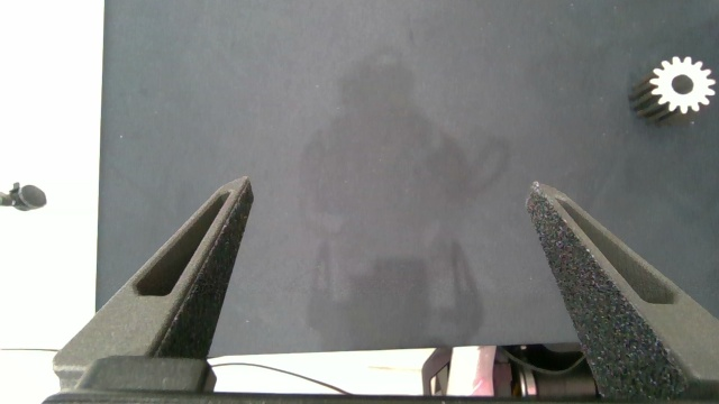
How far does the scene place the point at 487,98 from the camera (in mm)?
294

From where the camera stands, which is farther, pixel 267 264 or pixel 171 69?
pixel 171 69

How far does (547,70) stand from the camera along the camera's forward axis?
0.292 metres

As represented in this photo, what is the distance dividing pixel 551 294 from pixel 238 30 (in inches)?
13.28

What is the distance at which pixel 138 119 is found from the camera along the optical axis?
318 mm

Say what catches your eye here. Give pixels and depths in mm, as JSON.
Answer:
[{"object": "loose gear", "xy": [676, 86], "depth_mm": 262}]

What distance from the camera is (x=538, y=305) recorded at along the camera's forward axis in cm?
27.2

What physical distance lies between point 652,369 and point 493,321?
217mm

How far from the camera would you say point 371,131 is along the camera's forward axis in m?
0.299

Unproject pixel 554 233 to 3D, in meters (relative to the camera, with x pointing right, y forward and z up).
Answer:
(0.058, 0.108, -0.010)

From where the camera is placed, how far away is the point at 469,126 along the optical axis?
0.959 ft

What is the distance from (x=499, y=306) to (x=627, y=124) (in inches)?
6.85

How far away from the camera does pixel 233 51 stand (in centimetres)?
31.8

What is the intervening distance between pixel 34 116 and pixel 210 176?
181mm

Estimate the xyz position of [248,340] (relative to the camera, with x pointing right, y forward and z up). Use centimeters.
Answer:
(-8.8, 28.8, -11.0)

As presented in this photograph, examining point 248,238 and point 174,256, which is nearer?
point 174,256

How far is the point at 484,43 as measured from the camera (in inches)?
11.77

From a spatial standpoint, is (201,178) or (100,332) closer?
(100,332)
